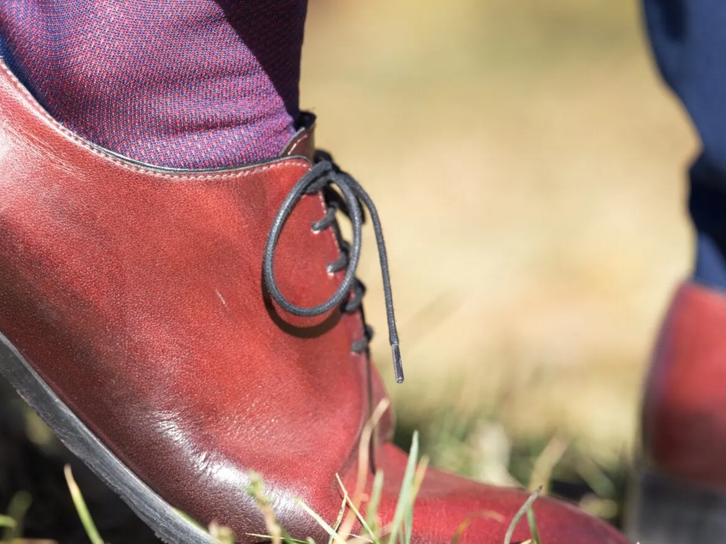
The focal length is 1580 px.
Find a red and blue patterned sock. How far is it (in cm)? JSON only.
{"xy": [148, 2], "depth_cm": 44.3}
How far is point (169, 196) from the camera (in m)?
0.451
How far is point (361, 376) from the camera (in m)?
0.485
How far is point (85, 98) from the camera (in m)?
0.447
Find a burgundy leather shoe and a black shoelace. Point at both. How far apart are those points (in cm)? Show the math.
Burgundy leather shoe: pixel (103, 287), depth ~ 45.2 cm
Black shoelace: pixel (346, 260), depth ~ 48.0 cm
Gap in the image plane ~ 7.2 cm
Depth gap = 48.0 - 45.2 = 2.8 cm
Total distance = sqrt(gap in the image plane**2 + depth gap**2) = sqrt(7.2**2 + 2.8**2) = 7.7 cm
